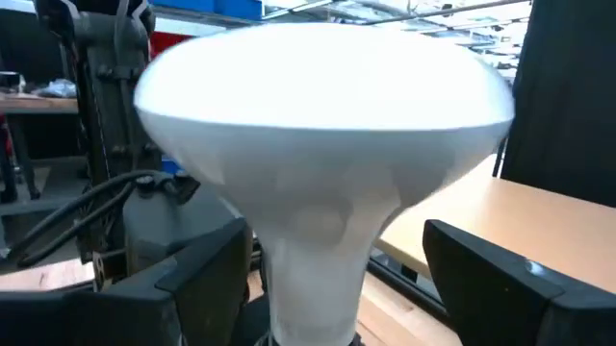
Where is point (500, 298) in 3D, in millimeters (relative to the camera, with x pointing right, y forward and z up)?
(43, 69, -28)

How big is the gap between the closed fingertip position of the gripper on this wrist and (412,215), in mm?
679

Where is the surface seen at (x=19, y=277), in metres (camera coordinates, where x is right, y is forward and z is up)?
(-0.448, 0.475, -0.160)

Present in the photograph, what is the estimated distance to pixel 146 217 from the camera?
0.176m

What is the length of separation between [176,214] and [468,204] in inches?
33.22

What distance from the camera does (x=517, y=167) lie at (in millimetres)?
1083

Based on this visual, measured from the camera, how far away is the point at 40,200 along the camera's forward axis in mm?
1975

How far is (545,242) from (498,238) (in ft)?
0.318

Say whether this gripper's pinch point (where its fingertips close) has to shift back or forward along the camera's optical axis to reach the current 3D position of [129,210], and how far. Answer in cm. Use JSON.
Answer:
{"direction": "forward", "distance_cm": 7.1}

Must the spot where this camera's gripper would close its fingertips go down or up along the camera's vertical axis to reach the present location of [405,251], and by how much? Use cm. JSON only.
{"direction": "down", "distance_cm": 12.7}

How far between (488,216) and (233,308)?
0.829 metres

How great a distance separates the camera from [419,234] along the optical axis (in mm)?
655

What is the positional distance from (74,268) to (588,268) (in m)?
0.893

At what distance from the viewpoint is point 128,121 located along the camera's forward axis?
252 mm

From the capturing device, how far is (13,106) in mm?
1701

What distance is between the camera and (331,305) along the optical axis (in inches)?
4.03

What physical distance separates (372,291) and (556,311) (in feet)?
1.505

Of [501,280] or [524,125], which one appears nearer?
[501,280]

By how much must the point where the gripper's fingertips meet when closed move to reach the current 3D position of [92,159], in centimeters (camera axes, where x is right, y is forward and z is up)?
(-20.0, 16.0, 3.1)

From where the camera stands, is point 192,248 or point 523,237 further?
point 523,237

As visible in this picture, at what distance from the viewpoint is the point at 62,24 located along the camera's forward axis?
0.252 meters

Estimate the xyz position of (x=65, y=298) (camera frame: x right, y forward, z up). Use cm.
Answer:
(-2.8, 3.5, -1.4)

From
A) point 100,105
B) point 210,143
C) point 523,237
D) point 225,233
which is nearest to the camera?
point 210,143

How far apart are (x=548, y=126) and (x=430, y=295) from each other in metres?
0.843

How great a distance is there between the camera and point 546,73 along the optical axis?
0.952 metres

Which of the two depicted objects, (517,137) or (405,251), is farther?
(517,137)

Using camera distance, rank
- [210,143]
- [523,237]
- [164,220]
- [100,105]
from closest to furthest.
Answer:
[210,143] → [164,220] → [100,105] → [523,237]
